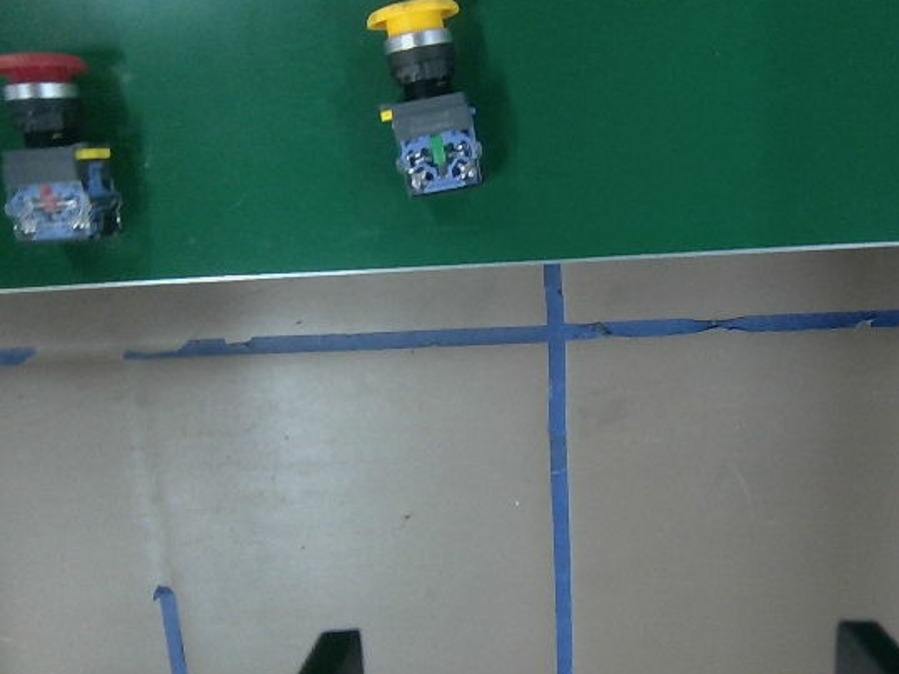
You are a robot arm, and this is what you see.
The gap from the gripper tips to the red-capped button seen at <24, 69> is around 34.4 centimeters.
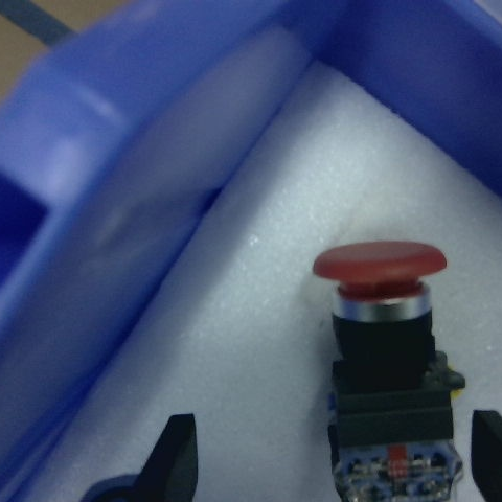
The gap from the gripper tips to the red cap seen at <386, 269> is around 6.4 centimeters.
